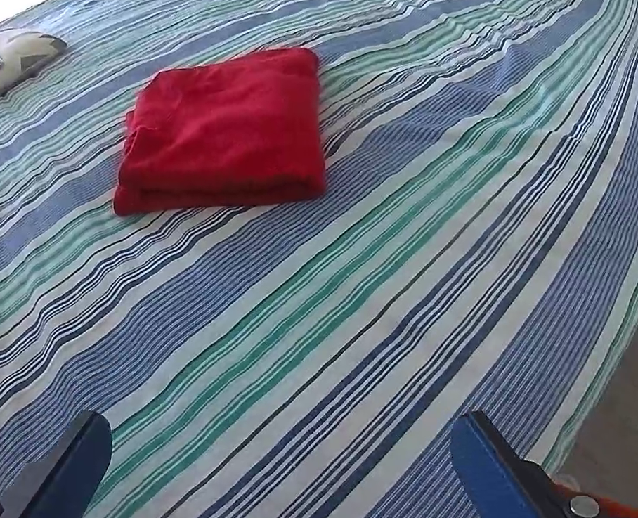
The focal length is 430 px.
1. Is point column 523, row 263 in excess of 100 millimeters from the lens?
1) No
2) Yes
2)
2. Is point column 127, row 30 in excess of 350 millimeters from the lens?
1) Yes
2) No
1)
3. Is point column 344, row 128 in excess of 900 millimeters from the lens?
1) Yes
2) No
2)
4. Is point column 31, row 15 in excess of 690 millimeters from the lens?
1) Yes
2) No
1)
